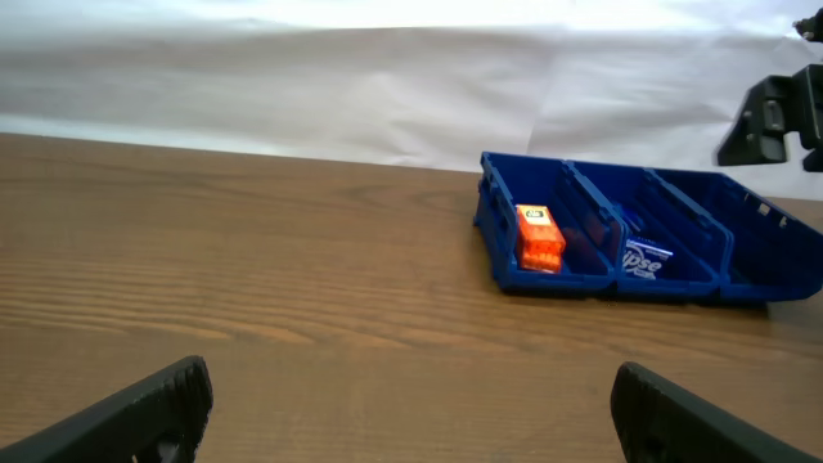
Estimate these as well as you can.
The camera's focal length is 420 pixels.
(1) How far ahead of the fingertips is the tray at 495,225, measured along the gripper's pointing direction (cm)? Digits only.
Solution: 31.1
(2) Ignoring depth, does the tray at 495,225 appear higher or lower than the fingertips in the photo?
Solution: higher
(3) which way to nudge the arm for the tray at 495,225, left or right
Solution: right
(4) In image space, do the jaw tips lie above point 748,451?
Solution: yes
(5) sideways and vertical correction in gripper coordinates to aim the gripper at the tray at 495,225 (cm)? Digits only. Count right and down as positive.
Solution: (7.3, 10.6)
